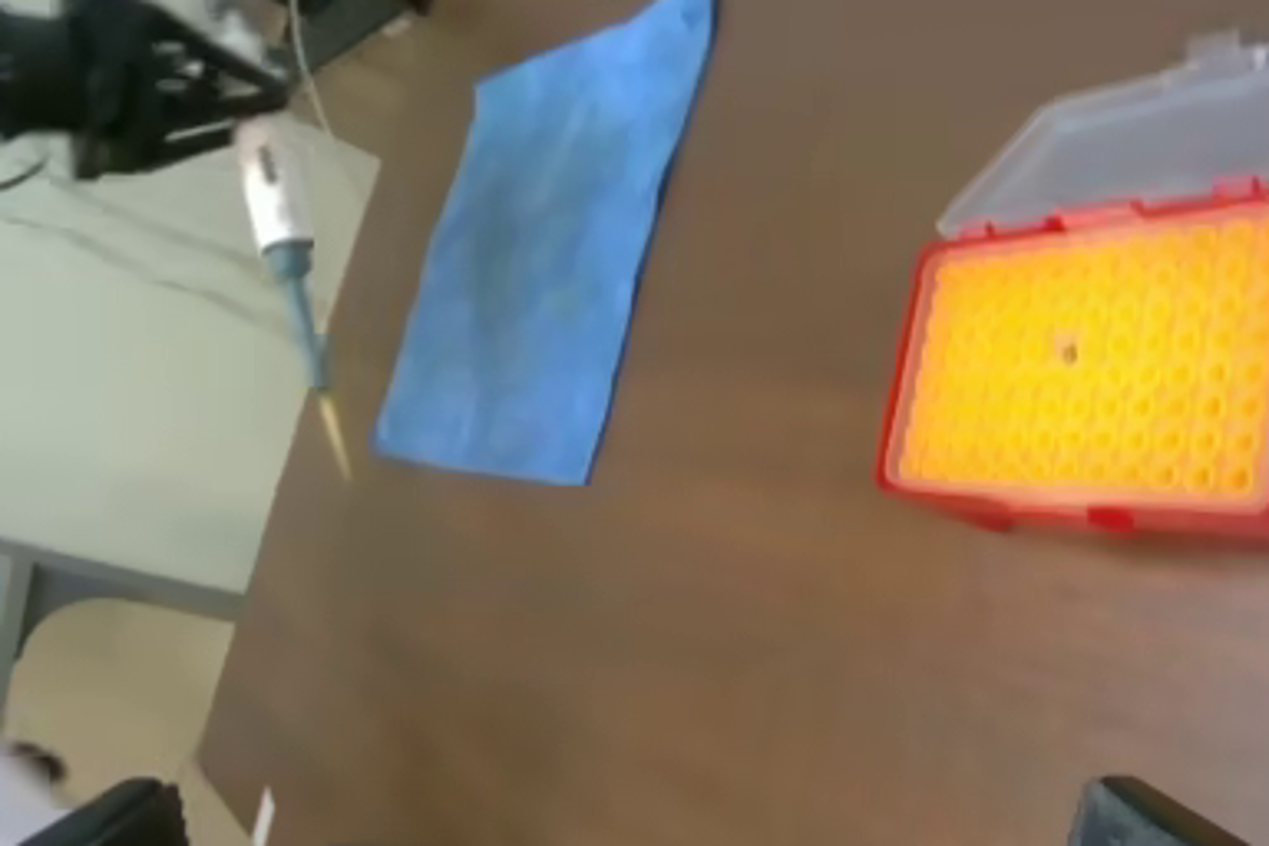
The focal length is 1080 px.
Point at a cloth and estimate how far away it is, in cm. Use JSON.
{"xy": [503, 388], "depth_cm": 68.9}
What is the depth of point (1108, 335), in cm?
29.8
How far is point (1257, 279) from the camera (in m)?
0.27
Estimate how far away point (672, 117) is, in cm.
61.4
